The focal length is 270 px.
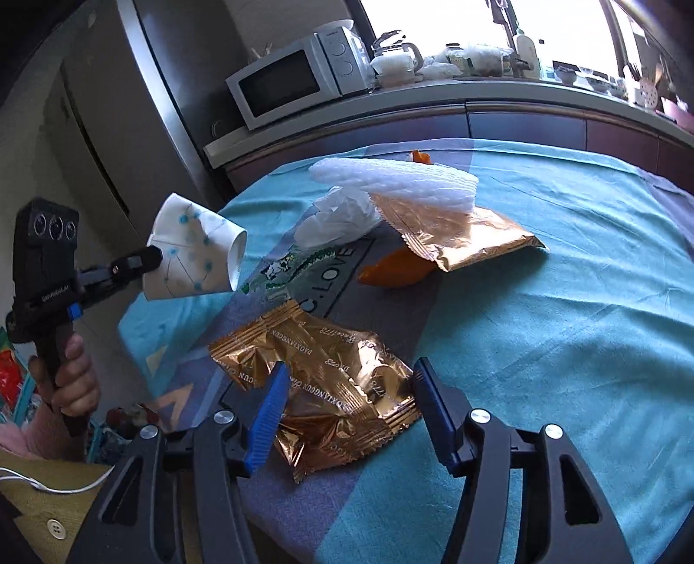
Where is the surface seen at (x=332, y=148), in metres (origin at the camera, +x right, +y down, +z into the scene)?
(-0.042, -0.396, 0.612)

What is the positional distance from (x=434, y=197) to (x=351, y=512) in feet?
0.557

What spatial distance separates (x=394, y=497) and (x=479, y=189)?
0.844ft

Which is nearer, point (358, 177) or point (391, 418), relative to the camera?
point (391, 418)

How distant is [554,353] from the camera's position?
0.102 m

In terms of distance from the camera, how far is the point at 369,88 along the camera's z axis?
65.0 centimetres

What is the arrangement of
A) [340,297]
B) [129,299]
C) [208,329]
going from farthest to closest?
[129,299] > [208,329] > [340,297]

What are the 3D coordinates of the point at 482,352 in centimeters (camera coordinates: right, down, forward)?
(6.7, 2.6, 12.0)

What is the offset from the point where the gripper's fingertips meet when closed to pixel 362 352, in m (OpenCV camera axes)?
(0.005, -0.012, -0.004)

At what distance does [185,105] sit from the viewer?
1.826 ft

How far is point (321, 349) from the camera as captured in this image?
4.94 inches

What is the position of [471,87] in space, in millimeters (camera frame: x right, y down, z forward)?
(275, -479, 409)

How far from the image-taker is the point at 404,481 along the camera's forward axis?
92mm

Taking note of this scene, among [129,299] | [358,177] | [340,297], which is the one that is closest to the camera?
[358,177]

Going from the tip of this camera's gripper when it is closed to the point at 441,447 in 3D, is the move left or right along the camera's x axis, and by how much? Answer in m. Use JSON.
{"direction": "right", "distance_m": 0.028}

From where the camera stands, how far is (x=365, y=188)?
159 millimetres

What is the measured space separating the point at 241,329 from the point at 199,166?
0.800 metres

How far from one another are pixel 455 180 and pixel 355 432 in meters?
0.153

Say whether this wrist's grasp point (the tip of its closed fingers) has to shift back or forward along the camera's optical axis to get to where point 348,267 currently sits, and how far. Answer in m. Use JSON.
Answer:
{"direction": "forward", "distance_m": 0.068}

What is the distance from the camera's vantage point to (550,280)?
0.429 feet

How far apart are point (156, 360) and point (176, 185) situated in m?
0.737

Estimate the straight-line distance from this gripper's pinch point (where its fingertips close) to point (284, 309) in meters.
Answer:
0.051

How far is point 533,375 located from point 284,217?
0.293 m

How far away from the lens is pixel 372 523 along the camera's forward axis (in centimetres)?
8.2

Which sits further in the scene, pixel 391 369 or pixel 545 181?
pixel 545 181

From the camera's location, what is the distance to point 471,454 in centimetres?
6.2
